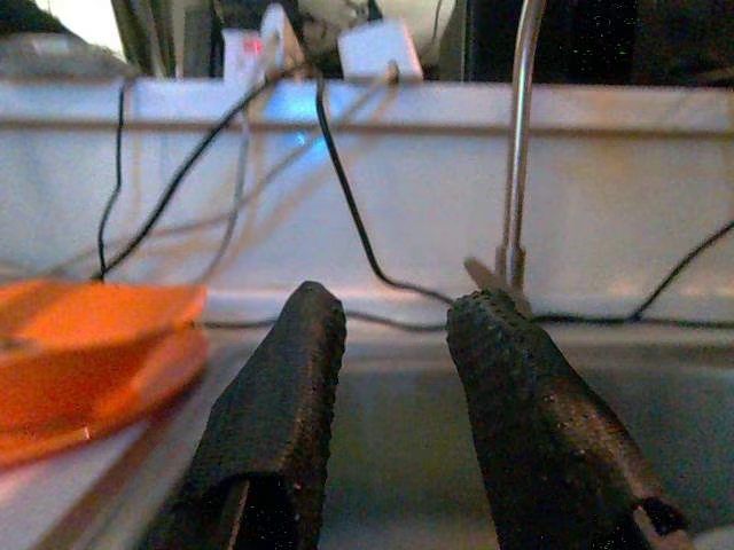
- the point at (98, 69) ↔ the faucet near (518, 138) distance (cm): 36
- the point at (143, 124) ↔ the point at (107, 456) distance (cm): 31
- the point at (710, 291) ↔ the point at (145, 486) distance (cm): 53
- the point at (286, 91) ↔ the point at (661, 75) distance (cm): 38
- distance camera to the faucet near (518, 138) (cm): 39
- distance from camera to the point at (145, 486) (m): 0.21
